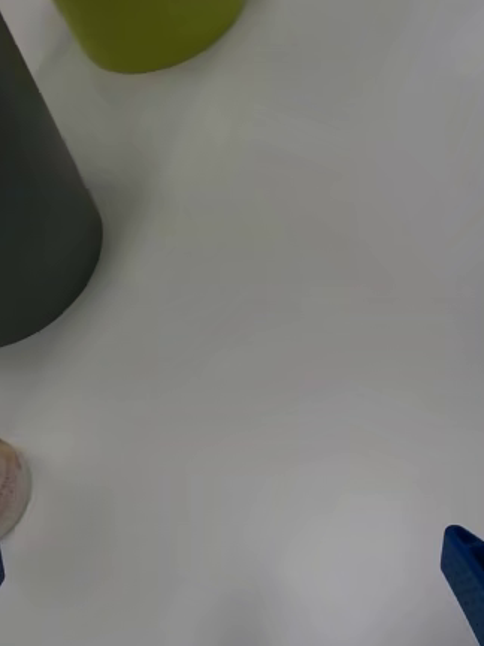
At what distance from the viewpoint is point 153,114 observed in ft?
1.594

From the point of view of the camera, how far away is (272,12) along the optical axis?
1.680 ft

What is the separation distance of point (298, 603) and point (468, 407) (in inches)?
5.43

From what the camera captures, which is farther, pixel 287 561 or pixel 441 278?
pixel 441 278

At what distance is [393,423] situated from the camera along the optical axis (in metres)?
0.321

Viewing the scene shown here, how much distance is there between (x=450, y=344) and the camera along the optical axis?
0.336 meters

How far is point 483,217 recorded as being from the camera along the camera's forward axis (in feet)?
1.220

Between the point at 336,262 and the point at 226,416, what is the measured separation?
12.1 centimetres

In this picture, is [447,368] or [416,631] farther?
[447,368]

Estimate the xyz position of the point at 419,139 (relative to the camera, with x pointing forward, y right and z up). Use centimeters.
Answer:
(41.3, 11.9, 12.2)

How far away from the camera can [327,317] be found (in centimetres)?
36.1

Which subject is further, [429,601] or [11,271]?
[11,271]

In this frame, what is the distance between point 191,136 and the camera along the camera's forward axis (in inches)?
18.24

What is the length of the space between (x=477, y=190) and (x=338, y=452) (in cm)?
19.2

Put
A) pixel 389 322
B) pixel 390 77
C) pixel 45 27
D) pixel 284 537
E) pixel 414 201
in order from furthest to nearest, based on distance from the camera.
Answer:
pixel 45 27
pixel 390 77
pixel 414 201
pixel 389 322
pixel 284 537

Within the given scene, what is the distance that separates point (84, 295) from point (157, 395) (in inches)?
3.97

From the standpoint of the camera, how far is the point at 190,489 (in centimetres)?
32.6

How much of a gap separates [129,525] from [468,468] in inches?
7.39

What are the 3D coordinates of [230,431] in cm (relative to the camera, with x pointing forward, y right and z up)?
(33.9, -0.7, -6.4)

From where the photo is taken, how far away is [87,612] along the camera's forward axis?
30.5 centimetres

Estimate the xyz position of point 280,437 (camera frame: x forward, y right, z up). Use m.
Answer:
(0.330, 0.022, -0.065)

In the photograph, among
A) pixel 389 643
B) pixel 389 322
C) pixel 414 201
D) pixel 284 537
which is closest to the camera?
pixel 389 643

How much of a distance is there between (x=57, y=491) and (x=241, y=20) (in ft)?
1.340
